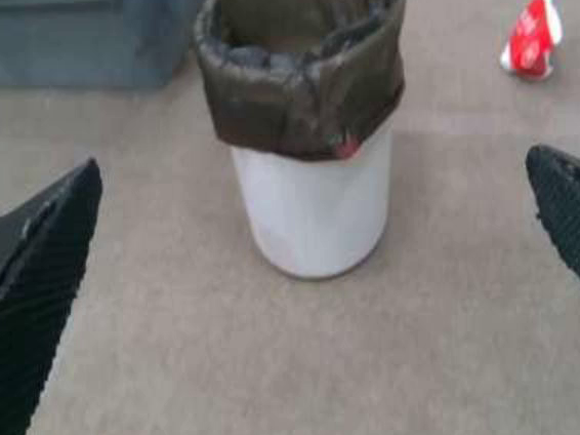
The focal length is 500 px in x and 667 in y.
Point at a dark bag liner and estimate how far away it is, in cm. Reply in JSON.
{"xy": [295, 33], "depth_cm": 72.5}
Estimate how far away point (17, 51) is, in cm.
115.4
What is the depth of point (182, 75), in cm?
110.0
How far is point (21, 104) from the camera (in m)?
1.151
